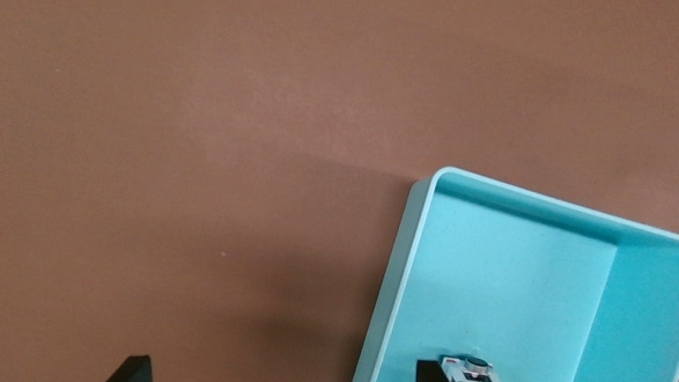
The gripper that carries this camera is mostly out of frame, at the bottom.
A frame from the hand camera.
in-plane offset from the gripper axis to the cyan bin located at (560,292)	261mm to the right / 60mm down
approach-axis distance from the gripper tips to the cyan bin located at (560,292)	282mm
